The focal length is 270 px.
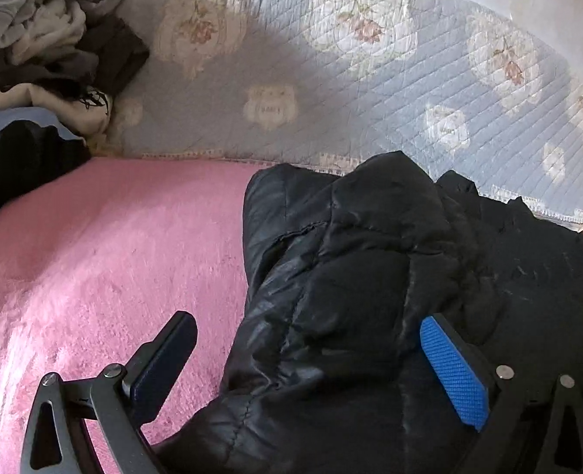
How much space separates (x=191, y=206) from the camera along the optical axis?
230 mm

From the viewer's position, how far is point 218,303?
0.500 feet

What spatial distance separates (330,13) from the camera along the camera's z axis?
32.6 cm

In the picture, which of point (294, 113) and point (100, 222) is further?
point (294, 113)

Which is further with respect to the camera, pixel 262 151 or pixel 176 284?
pixel 262 151

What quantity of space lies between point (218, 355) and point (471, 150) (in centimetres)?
46.6

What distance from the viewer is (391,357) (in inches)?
4.07

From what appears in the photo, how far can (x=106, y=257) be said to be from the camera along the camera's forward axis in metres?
0.169

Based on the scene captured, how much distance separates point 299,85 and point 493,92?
356mm

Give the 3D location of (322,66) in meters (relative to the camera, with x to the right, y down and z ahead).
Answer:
(0.047, -0.277, 0.367)

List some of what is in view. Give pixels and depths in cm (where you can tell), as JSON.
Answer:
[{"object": "black puffer jacket", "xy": [373, 260]}, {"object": "pink blanket", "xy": [92, 273], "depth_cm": 15.5}]

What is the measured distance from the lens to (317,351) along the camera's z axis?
0.103 metres

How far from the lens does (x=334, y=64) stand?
1.195 feet

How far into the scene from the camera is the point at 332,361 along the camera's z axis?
0.099m

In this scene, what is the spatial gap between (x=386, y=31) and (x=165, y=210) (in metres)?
0.429

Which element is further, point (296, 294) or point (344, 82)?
point (344, 82)

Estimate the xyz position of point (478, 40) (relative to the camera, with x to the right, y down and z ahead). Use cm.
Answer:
(32.9, -35.5, 29.0)

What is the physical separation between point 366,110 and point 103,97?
47.6 centimetres
